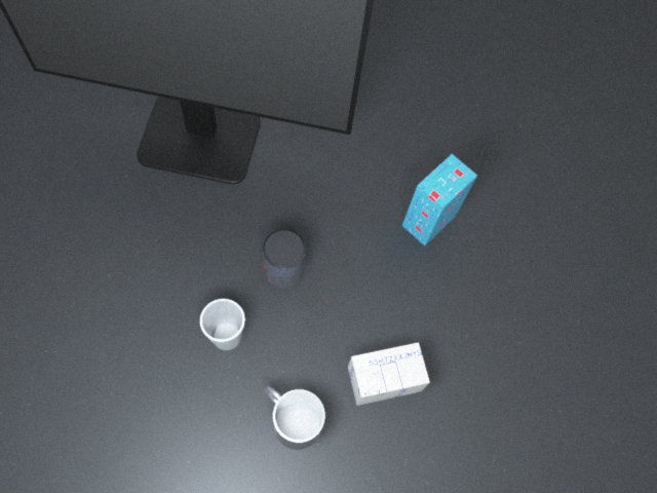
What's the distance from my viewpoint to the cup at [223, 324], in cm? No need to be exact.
122 centimetres

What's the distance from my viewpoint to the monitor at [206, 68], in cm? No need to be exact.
114 centimetres

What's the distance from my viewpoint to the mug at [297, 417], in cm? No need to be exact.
116 centimetres

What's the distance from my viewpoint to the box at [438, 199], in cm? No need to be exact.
116 centimetres

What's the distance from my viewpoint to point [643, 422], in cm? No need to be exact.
120 centimetres

